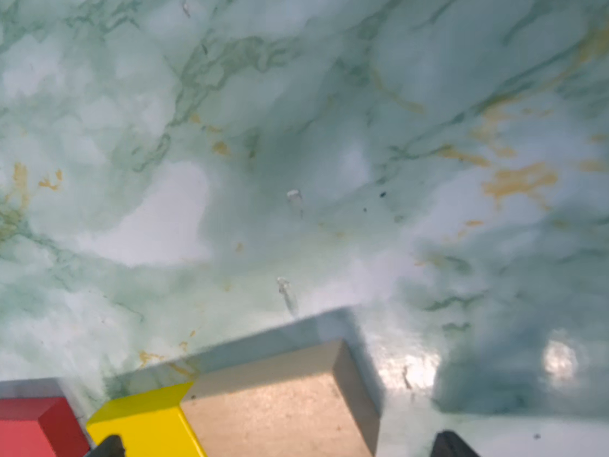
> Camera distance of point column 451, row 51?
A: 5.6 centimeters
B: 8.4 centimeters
B
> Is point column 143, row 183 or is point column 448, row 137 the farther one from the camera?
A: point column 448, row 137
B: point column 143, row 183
B
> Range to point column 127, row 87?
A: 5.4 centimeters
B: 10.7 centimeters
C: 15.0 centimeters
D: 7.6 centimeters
B
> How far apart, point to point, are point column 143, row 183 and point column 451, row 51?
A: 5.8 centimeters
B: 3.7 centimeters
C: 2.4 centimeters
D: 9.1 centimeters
D
